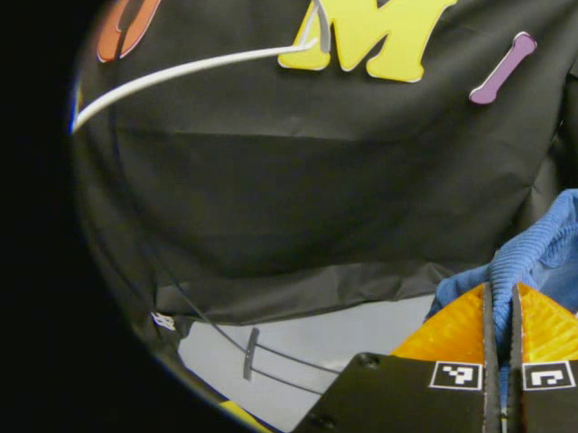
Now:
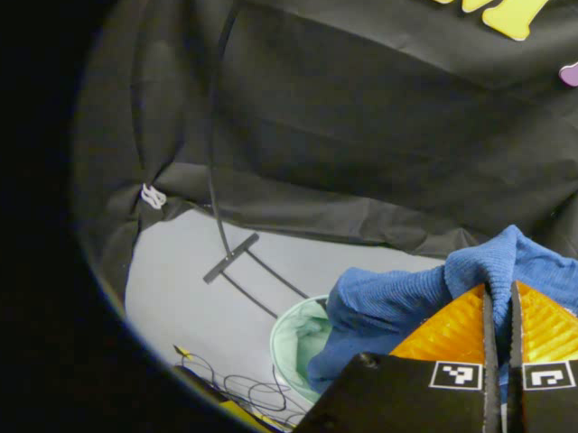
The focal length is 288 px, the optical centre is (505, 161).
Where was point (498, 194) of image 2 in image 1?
[451, 224]
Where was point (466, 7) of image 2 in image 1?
[346, 66]
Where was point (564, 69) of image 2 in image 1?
[472, 93]
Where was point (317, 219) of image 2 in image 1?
[298, 299]
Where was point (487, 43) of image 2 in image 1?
[382, 96]
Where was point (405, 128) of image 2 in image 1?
[336, 200]
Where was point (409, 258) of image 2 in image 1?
[394, 305]
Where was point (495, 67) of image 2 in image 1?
[399, 117]
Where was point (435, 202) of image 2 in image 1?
[396, 250]
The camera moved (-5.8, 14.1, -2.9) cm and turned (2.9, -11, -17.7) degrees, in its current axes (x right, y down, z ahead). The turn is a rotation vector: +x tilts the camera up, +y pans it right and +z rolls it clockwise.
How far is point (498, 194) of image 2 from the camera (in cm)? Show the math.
Same point in image 1: (451, 224)
Lens distortion: too large to triangulate
Depth ≈ 112.5 cm
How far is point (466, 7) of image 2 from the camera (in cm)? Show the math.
Same point in image 1: (346, 66)
Lens distortion: too large to triangulate
Depth ≈ 60.1 cm
